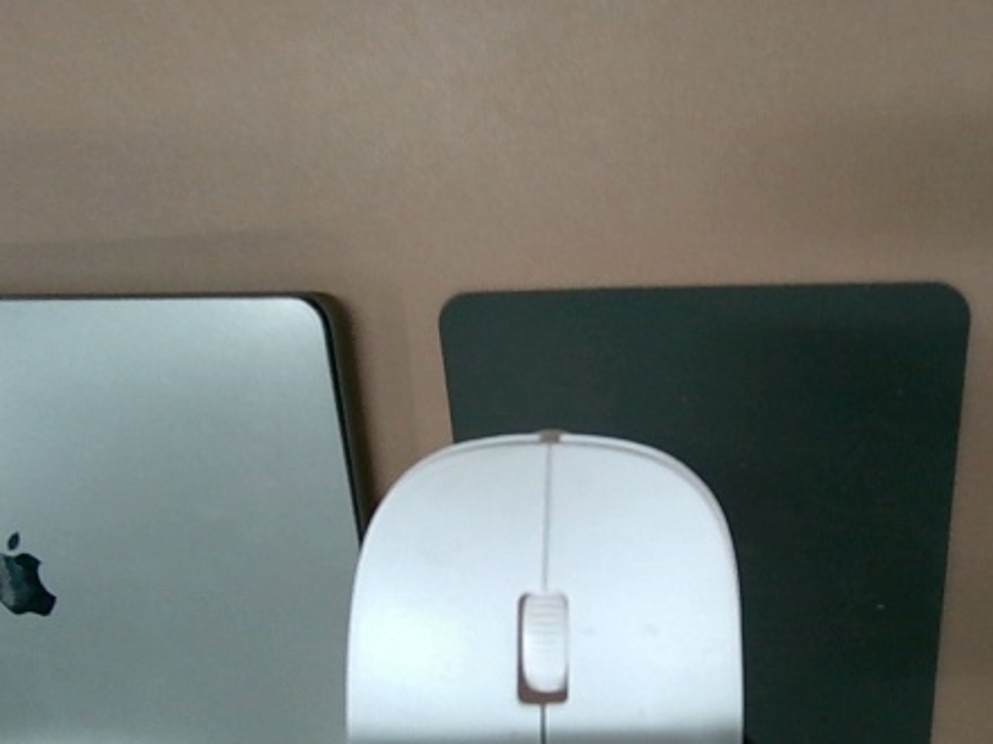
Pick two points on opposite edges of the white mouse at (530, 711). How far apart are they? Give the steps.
True span ≈ 5.4 cm
Endpoints: (348, 711), (740, 711)
Span in pixels = 740 - 348 = 392 px
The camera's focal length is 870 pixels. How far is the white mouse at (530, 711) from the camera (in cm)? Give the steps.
Depth = focal length * true span / span in pixels = 870 * 5.4 / 392 = 12.0 cm
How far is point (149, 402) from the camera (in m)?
0.300
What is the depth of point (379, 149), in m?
0.265
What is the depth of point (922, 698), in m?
0.299
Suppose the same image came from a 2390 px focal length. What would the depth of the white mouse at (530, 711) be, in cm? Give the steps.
Depth = focal length * true span / span in pixels = 2390 * 5.4 / 392 = 32.9 cm
